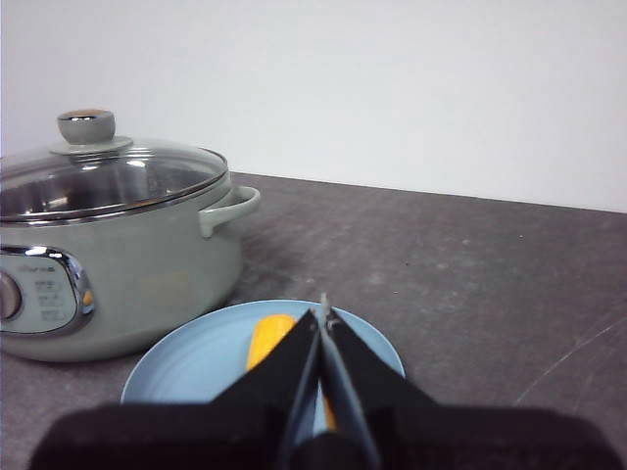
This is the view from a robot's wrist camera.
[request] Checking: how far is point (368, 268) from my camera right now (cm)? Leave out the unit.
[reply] 52.8
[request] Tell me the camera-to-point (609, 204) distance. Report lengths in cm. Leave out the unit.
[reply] 67.4
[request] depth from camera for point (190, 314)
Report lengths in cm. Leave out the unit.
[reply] 38.7
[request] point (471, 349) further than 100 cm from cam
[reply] No.
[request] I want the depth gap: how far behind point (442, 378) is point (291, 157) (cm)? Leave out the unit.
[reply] 50.9
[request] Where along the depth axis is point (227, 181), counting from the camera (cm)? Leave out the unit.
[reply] 41.9
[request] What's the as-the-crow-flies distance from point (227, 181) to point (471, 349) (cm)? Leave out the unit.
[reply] 26.8
